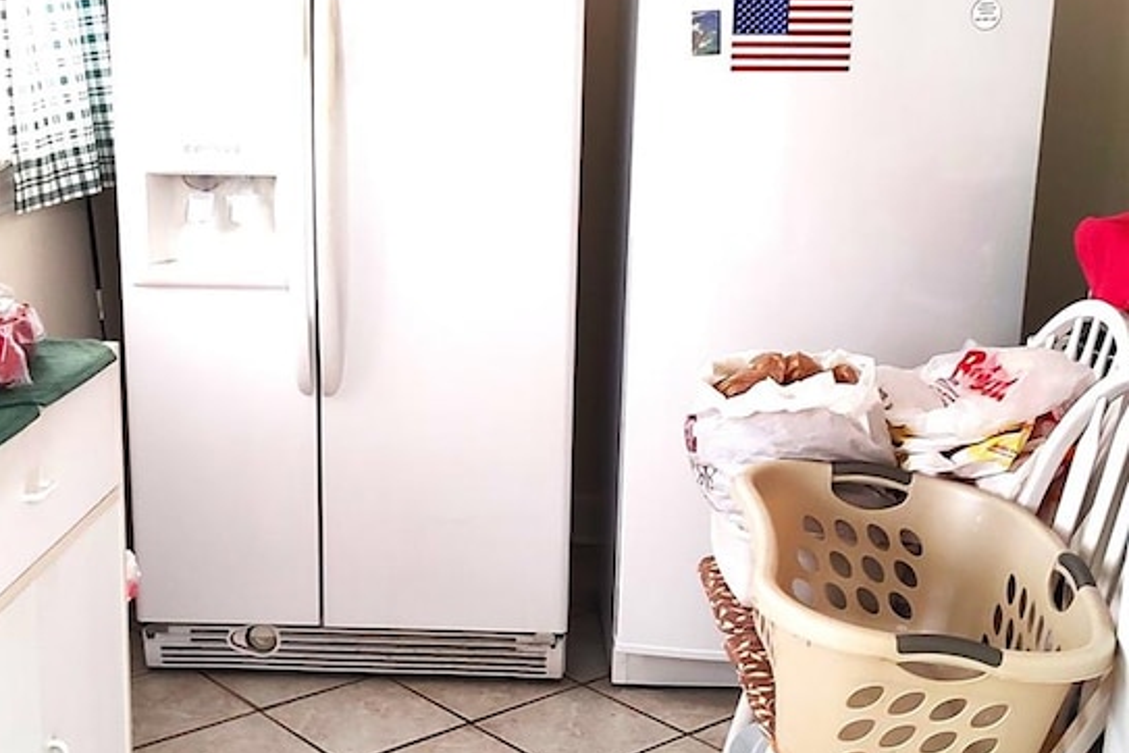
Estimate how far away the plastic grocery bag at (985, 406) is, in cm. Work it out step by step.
Endpoints: (888, 430), (1094, 383)
True span ≈ 31.3 cm
Apparent span = √((1094 - 888)² + (430 - 383)²) = 211 px
Focal length ≈ 1620 px
Depth = focal length · true span / apparent span = 1620 · 31.3 / 211 = 240.3 cm
